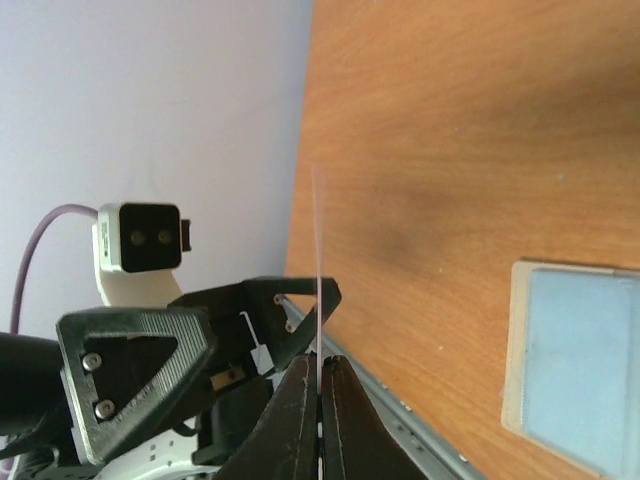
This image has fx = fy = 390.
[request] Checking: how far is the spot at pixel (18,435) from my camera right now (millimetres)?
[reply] 234 millimetres
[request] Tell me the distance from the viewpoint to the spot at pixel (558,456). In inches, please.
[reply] 8.4 inches
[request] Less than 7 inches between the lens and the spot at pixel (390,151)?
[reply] No
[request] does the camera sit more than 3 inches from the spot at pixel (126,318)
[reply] Yes
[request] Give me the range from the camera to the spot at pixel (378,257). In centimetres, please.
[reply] 39.7 centimetres
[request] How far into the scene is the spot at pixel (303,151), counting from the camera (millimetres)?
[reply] 608 millimetres
